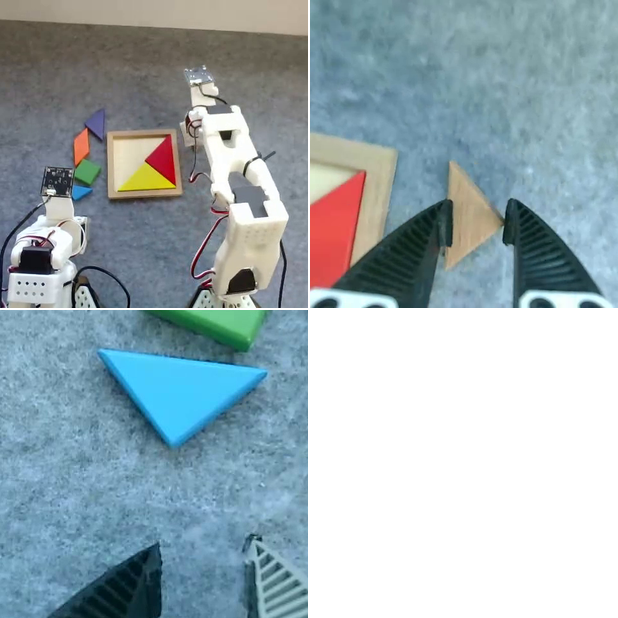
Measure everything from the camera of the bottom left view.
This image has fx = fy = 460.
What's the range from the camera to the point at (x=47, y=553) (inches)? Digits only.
5
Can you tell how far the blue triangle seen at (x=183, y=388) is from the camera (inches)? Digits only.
5
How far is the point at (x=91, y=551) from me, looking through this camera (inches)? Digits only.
5
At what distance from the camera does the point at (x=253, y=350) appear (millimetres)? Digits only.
131
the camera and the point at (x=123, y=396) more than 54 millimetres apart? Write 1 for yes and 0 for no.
1
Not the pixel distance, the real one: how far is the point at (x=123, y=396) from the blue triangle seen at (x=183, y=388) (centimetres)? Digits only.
2
